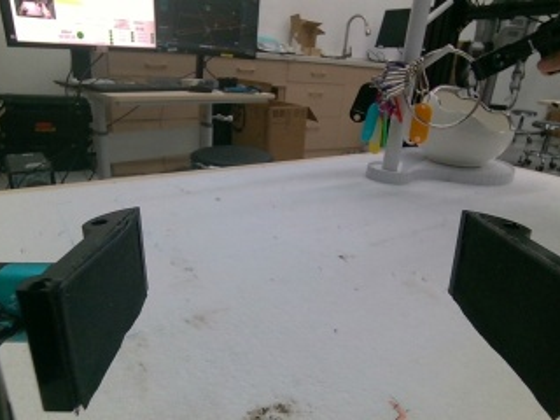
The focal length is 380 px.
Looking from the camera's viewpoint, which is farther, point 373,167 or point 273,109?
point 273,109

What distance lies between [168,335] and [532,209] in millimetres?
471

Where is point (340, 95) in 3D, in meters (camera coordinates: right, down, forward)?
(0.444, -0.852, 2.849)

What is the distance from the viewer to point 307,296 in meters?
0.25

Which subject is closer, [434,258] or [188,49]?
[434,258]

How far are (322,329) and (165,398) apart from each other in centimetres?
9.4

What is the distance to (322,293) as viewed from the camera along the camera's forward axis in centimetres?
25.4

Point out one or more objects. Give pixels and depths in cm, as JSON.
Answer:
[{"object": "hanging tags", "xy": [389, 114], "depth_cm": 48.2}, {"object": "bowl", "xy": [462, 135], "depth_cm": 53.9}, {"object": "stand", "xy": [406, 88], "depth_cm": 46.8}]

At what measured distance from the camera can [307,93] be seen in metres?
2.68

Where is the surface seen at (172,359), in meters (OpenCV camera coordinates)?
(-0.052, 0.073, 0.181)

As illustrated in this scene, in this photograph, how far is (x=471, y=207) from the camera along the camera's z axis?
477mm

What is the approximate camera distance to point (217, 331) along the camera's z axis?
0.20 meters

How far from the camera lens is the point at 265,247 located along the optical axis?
1.032 feet

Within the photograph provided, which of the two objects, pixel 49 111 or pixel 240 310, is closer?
pixel 240 310

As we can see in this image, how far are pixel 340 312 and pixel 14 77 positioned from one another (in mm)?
2512

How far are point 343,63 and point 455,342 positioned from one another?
2808 millimetres

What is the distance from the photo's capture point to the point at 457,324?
0.771ft

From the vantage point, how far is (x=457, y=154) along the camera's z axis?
558 mm
